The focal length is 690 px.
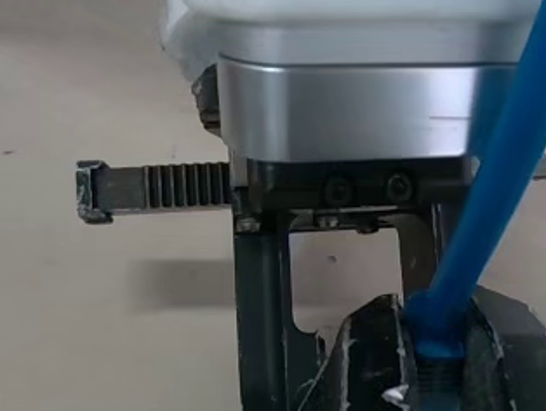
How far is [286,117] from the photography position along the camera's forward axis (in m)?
0.081

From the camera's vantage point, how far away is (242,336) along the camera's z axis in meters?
0.122

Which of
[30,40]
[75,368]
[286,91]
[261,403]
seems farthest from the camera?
[30,40]

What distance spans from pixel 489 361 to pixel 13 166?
144mm

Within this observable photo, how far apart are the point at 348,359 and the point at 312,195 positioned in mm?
29

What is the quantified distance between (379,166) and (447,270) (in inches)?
0.77

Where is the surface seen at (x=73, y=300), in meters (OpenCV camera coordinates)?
(-0.045, 0.022, 0.162)

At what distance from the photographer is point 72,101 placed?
0.196m

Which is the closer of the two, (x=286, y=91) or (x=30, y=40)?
(x=286, y=91)

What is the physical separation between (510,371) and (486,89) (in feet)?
0.108

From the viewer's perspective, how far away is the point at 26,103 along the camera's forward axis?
19.5 centimetres

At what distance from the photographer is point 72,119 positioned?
0.632ft

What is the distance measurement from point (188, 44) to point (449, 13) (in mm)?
33

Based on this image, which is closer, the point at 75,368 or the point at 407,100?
the point at 407,100

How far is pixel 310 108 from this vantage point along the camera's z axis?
0.264ft

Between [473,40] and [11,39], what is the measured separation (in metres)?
0.166

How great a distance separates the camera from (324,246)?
17.4 cm

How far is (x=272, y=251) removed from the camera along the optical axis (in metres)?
0.122

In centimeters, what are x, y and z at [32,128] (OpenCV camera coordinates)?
(-6.2, -2.0, 19.0)

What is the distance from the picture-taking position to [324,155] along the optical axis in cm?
8.4

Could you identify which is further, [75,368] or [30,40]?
[30,40]

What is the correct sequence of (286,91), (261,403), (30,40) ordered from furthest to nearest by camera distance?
(30,40) → (261,403) → (286,91)

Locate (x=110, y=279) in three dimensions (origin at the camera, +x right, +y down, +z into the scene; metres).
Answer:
(-0.037, 0.018, 0.166)
